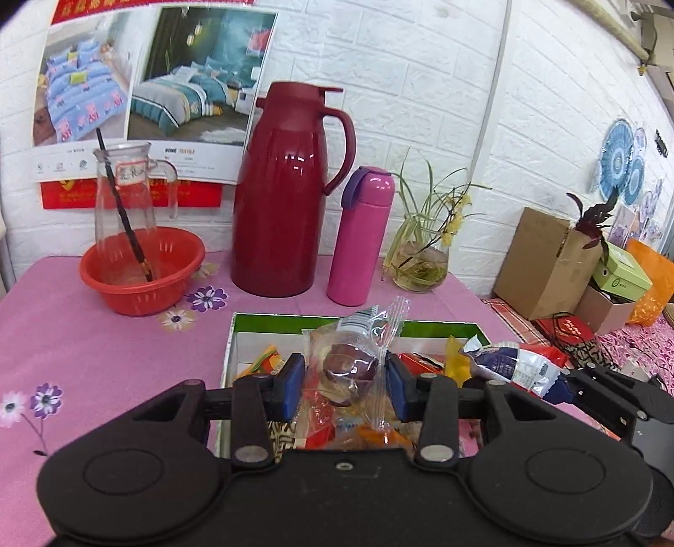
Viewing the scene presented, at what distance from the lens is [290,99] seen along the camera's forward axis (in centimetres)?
33.8

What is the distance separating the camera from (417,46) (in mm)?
413

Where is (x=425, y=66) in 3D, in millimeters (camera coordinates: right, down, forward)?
(143, -391, 439)

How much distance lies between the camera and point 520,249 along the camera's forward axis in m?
0.699

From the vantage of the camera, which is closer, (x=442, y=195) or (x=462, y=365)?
(x=462, y=365)

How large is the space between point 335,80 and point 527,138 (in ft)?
1.508

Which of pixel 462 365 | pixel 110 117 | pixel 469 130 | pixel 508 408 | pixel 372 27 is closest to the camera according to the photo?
pixel 508 408

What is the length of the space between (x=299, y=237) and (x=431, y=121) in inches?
13.10

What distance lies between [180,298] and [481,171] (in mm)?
601

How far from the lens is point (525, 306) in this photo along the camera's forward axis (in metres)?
0.686

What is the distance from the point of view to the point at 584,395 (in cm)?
14.2

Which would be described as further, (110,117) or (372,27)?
(372,27)

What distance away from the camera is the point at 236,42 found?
32.5 centimetres

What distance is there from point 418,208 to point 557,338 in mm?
458

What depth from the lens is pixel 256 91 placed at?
375 millimetres

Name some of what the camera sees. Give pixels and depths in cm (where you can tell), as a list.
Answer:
- glass vase (421, 261)
- red thermos jug (287, 194): 39.0 cm
- glass pitcher (122, 198)
- pink bottle (360, 236): 40.8 cm
- green-rimmed snack box (278, 323): 30.0 cm
- pink flowered tablecloth (84, 349): 26.8 cm

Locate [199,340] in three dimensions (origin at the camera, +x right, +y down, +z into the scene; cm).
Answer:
(-17.0, 6.2, 33.6)

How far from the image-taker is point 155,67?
0.304 meters
